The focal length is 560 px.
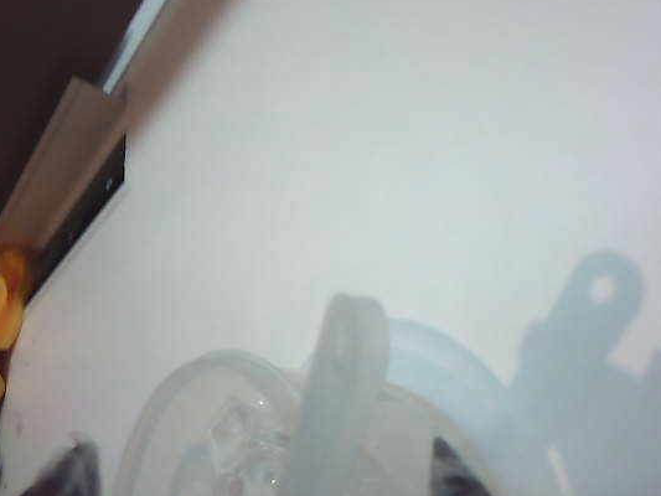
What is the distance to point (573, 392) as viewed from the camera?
0.170 metres

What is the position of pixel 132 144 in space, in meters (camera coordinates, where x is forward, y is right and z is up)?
(0.516, -0.184, 0.096)

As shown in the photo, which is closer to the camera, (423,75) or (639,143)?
(639,143)

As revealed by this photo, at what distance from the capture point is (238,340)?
31.6 centimetres

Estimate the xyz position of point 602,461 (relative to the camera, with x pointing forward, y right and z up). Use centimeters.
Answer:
(16.1, 7.5, -5.9)

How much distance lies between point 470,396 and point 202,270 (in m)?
0.216

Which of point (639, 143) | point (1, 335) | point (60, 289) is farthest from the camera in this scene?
point (1, 335)

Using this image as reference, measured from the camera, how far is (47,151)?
0.592 meters

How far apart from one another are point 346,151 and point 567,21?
11.2cm

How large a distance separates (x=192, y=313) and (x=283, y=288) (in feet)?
0.328

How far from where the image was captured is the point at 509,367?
18.7 cm

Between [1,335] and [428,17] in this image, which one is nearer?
[428,17]

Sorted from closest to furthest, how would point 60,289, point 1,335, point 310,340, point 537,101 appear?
1. point 537,101
2. point 310,340
3. point 60,289
4. point 1,335

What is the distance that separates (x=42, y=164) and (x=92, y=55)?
149mm

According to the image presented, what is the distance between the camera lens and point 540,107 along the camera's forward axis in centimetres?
19.2

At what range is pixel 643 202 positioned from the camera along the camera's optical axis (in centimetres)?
16.2

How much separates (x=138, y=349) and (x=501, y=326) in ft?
1.023

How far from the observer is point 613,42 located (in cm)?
17.6

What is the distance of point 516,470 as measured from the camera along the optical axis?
0.180m

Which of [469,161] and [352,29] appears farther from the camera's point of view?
[352,29]

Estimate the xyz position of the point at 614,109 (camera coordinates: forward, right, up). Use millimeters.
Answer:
(173, 86, 42)

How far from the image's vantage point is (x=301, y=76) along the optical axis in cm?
31.2

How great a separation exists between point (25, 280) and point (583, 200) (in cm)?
73.7
